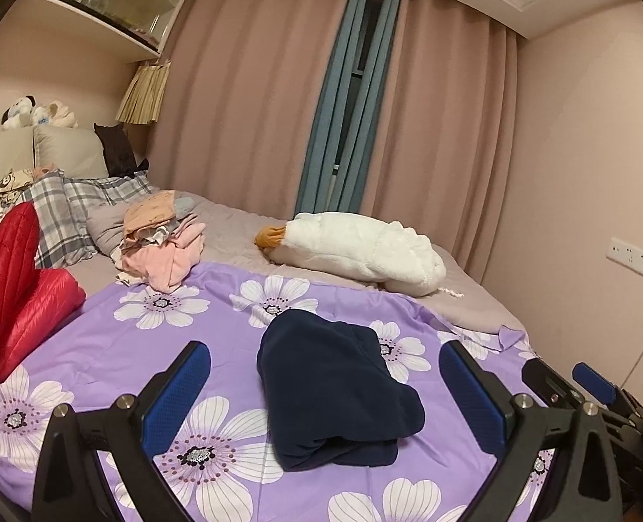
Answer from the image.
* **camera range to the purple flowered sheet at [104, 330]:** 429 mm
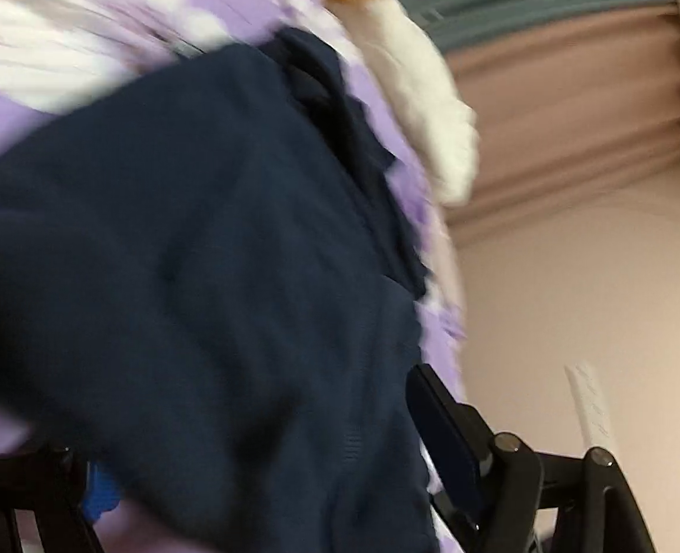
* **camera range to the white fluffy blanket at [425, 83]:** 694 mm
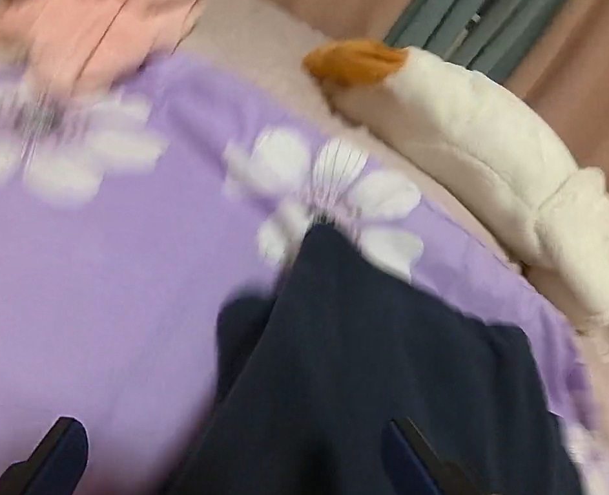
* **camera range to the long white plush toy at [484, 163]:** 455 mm
